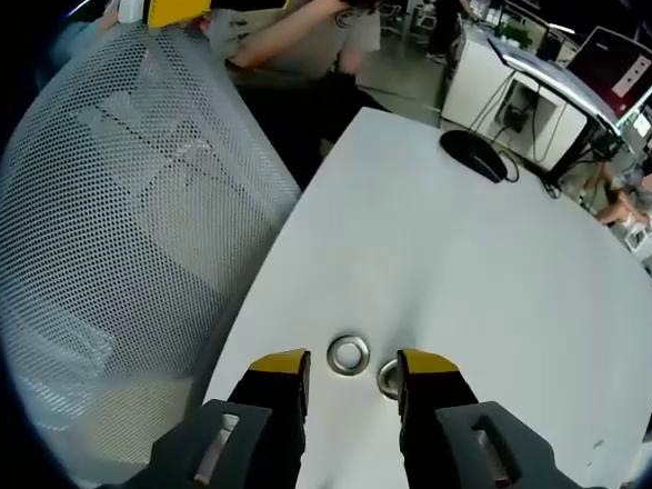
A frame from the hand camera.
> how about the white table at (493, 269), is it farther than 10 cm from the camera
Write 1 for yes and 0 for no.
1
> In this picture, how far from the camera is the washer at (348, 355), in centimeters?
18.3 cm
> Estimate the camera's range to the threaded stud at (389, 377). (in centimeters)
16.6 cm
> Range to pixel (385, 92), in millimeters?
1758 mm
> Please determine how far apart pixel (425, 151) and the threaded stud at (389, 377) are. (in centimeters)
28.7 cm
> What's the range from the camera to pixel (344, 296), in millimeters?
208 mm
